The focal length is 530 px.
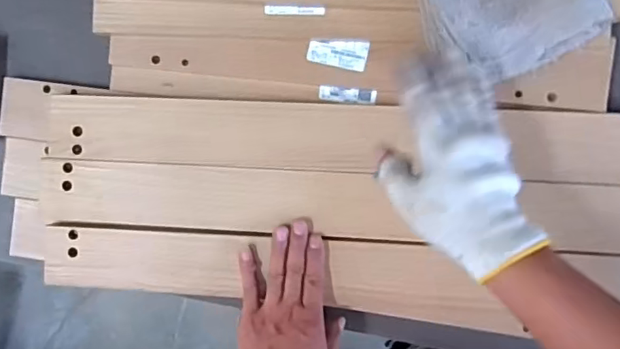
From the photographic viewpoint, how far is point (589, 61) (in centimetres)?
56.3

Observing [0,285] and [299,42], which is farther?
[0,285]

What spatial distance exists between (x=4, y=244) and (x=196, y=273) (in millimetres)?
229

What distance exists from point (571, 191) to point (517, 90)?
4.60 inches

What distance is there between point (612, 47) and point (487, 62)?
13.0 cm

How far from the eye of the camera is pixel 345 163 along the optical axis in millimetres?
565

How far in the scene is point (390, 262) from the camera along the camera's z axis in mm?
611

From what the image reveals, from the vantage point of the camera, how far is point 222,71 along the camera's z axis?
0.560m

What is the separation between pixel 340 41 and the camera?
55.6cm

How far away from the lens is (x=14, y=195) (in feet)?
1.863

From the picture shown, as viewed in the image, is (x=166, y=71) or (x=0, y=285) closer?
(x=166, y=71)

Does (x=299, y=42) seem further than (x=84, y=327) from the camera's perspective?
No

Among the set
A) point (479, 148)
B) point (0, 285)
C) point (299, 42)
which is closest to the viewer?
point (479, 148)

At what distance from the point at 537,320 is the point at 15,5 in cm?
61.2

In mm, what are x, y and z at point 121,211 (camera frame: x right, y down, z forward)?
(-207, 41, 562)

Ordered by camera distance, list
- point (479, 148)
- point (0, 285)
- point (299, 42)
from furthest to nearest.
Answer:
point (0, 285) → point (299, 42) → point (479, 148)

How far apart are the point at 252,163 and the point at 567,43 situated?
0.319m

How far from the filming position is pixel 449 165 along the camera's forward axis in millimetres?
422

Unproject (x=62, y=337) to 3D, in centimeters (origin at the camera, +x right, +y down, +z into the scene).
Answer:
(-59.4, 39.2, 121.6)

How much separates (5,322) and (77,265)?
856 millimetres

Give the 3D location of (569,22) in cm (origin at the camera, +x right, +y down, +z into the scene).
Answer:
(23.1, -13.8, 51.5)

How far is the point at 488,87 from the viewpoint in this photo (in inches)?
18.93

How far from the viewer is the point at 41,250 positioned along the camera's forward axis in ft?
1.824
